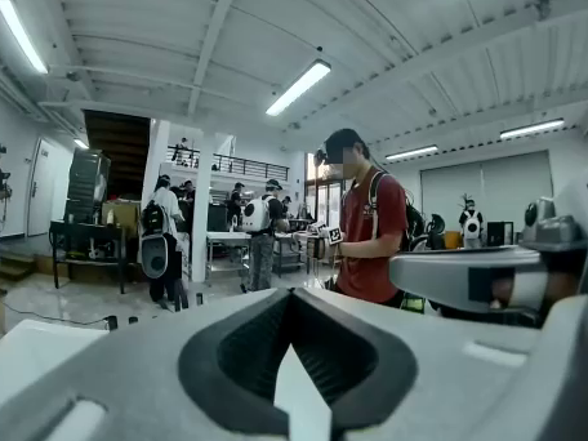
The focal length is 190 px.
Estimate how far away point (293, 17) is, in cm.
145.4
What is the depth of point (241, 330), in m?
0.065
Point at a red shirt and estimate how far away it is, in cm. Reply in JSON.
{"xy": [364, 279], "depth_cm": 79.3}
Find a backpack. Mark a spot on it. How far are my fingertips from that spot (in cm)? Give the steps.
Where the fingertips would meet: at (304, 285), depth ≈ 11.0 cm
Backpack: at (255, 214), depth ≈ 247.9 cm
Forward = object depth − fingertip depth = 247.9 − 11.0 = 236.9 cm
Right of the fingertips ≈ -46.4 cm
Down from the fingertips ≈ 19.4 cm
Distance = √(forward² + right² + down²) = √(236.9² + (-46.4)² + 19.4²) = 242.2 cm
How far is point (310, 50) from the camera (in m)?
1.880
